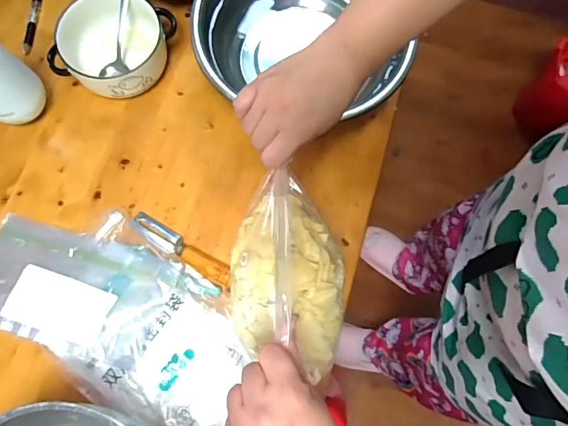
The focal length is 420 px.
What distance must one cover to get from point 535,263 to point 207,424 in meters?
0.393

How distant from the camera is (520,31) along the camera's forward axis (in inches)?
65.30

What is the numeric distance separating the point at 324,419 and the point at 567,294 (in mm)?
197

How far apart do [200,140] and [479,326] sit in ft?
1.550

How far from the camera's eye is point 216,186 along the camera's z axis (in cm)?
59.6

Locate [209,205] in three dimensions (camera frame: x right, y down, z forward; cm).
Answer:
(-10.7, -1.0, 58.9)

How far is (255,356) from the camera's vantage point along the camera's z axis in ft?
1.523

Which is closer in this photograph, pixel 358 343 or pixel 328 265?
pixel 328 265

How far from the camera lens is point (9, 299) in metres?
0.517

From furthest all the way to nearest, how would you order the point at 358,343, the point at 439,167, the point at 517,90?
the point at 517,90, the point at 439,167, the point at 358,343

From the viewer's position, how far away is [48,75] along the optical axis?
2.021ft

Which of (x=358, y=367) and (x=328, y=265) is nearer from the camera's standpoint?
(x=328, y=265)

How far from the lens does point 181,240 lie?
0.571 m

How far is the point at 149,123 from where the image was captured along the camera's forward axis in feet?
2.024

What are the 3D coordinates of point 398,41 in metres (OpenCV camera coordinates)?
(0.101, -0.153, 0.378)

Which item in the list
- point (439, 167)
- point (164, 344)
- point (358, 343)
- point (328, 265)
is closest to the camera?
point (328, 265)

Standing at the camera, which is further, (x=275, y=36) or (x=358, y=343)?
(x=358, y=343)

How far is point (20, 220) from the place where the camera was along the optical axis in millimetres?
557

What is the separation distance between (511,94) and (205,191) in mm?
1493

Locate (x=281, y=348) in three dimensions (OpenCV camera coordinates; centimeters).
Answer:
(-0.3, 11.0, 33.9)

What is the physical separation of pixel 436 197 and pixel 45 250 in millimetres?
1210

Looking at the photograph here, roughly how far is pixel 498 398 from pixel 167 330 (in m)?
0.424

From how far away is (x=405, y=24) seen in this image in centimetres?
37.1
